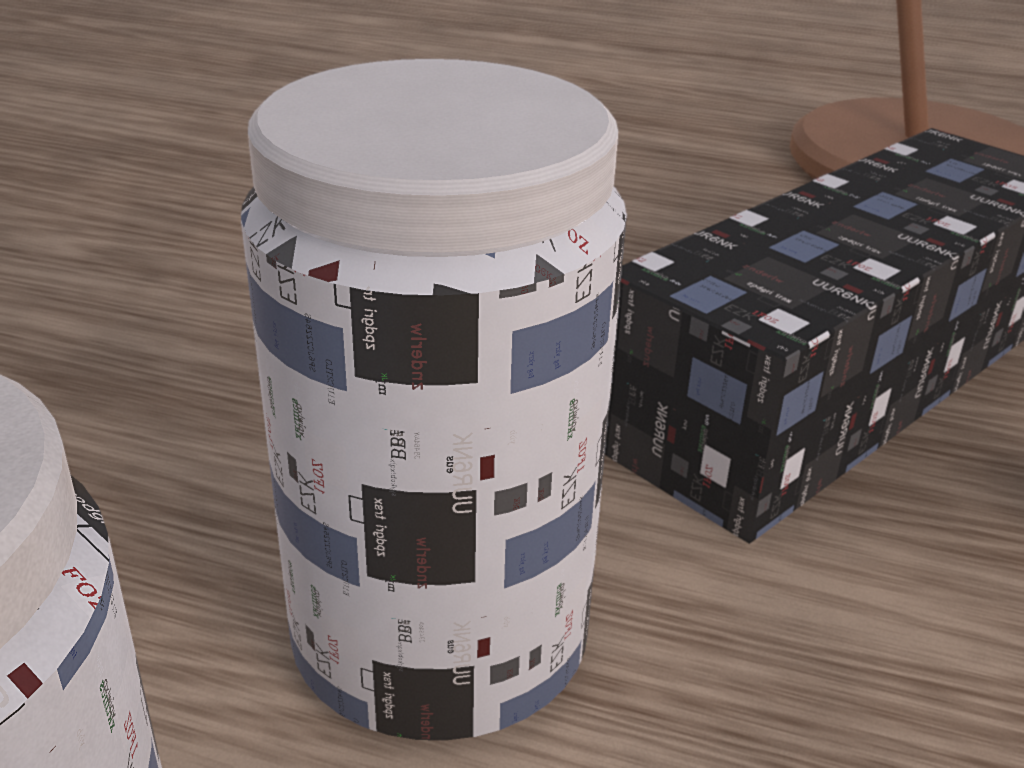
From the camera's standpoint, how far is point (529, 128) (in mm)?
214

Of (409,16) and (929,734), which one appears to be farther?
(409,16)

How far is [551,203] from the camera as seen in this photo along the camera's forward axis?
20.0 cm

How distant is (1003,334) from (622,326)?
0.175 metres

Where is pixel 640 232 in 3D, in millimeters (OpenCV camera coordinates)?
(61, -72, 521)

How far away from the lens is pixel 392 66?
0.801ft

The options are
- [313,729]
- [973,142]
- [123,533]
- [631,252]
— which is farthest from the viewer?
[631,252]

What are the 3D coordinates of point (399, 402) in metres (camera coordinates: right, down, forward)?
(-0.022, 0.004, 0.211)

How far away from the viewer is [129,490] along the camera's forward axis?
0.350 meters

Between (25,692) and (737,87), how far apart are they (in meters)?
0.647

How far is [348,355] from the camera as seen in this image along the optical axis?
0.208 meters

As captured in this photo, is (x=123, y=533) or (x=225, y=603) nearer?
(x=225, y=603)

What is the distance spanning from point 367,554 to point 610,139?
0.330 ft

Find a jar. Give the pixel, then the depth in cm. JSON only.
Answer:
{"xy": [435, 380], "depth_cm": 20.8}

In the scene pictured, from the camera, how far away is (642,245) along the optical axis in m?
0.510

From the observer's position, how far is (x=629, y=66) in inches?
29.06

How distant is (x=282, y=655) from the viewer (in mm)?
294

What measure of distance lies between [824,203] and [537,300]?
21.6 cm
